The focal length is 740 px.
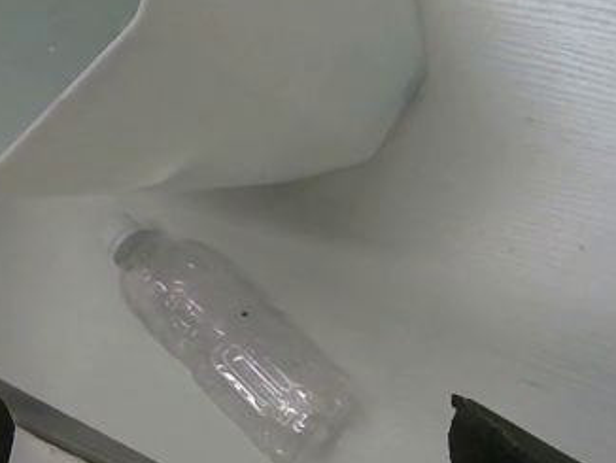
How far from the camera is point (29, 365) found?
23.43 inches

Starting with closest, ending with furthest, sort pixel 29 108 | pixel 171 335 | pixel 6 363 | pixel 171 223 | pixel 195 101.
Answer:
1. pixel 195 101
2. pixel 29 108
3. pixel 171 335
4. pixel 171 223
5. pixel 6 363

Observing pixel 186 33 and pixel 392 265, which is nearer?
pixel 186 33

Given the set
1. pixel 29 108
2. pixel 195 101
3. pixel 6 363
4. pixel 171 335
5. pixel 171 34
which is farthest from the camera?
pixel 6 363

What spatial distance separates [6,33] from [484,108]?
0.260 metres

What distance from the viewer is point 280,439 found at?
442 millimetres

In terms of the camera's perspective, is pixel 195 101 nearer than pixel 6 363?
Yes

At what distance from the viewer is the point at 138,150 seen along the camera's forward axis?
259 mm

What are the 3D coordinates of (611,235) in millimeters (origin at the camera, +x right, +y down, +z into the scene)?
(163, 3, 411)

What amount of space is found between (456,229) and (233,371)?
6.28 inches

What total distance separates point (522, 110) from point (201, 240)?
228mm

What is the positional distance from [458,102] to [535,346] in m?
0.148

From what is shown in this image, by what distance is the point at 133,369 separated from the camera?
548mm

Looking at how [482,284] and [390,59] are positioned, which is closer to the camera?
[390,59]

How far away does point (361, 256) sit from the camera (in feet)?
1.549

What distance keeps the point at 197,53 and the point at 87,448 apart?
430 mm

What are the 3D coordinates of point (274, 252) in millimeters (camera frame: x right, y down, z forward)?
(-23, 15, 498)

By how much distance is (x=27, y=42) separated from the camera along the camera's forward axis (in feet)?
1.113

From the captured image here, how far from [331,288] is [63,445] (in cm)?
27.3

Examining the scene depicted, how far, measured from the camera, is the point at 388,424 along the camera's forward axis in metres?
0.460

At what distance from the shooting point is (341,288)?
47.7cm

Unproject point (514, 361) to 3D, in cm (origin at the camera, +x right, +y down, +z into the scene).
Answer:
(11.9, 7.6, 42.9)

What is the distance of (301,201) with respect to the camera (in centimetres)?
49.1
